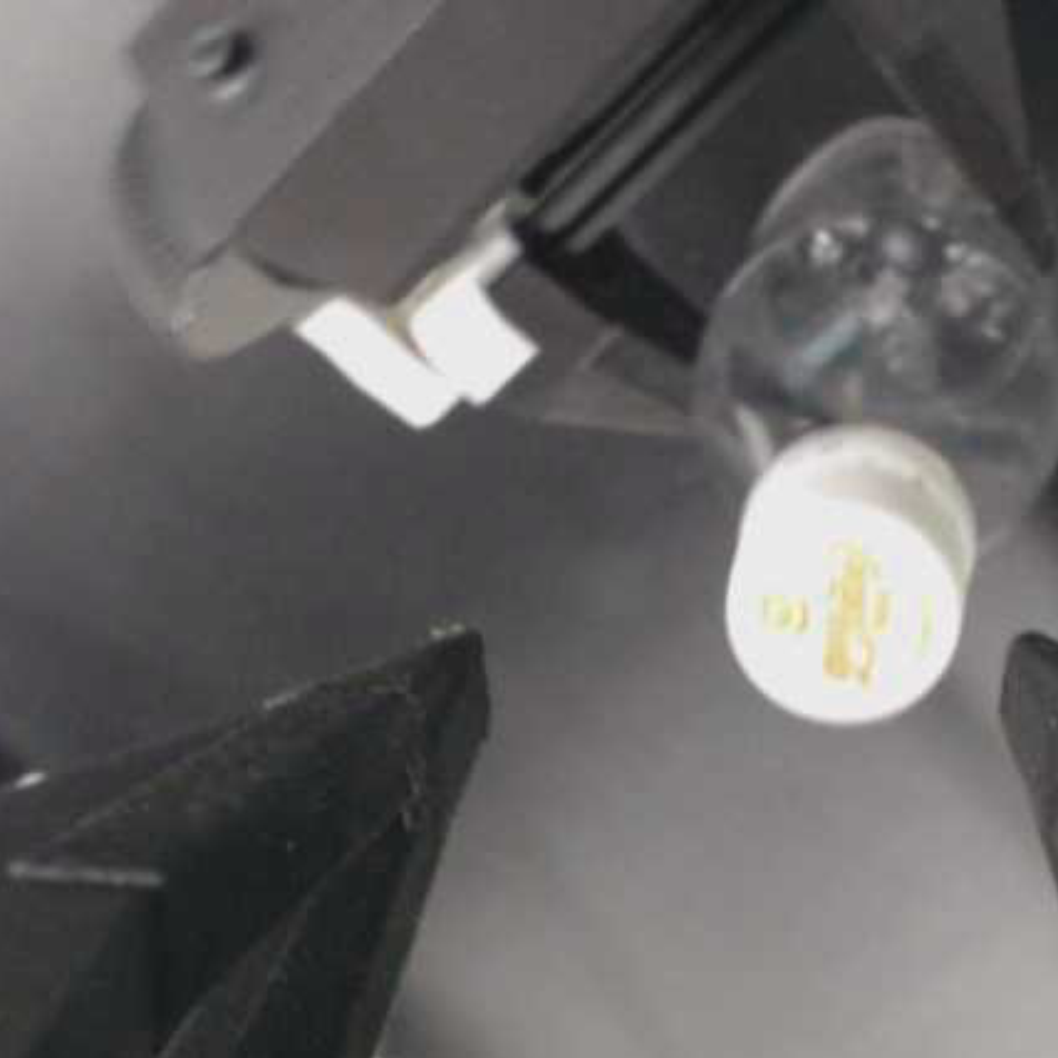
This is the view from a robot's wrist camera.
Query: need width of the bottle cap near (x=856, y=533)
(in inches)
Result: Around 1.2 in
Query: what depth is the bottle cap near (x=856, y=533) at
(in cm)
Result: Around 20.4 cm
